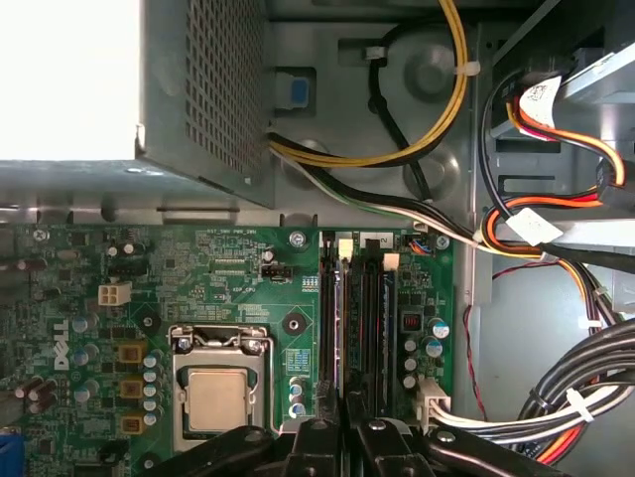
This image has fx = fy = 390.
- the power supply box located at (x=199, y=89)–the spot at pixel (x=406, y=400) distance: 17cm
- the spot at pixel (x=557, y=213) vs the power supply box located at (x=199, y=89) nearer camera: the power supply box located at (x=199, y=89)
- range to the socket located at (x=220, y=393): 20cm
- the green motherboard located at (x=229, y=279) range from camera: 20cm
- farther item, the spot at pixel (x=406, y=400) vs the spot at pixel (x=375, y=425): the spot at pixel (x=406, y=400)
